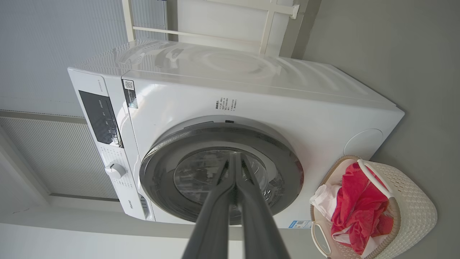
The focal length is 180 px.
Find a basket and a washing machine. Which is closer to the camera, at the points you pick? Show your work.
Basket: at (411, 207), depth ~ 31.3 cm
Washing machine: at (185, 103), depth ~ 40.9 cm
Comparison: 31.3 < 40.9
Closer to the camera: basket
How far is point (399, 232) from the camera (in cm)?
30.9
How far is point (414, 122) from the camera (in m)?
0.419
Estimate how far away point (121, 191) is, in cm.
63.8
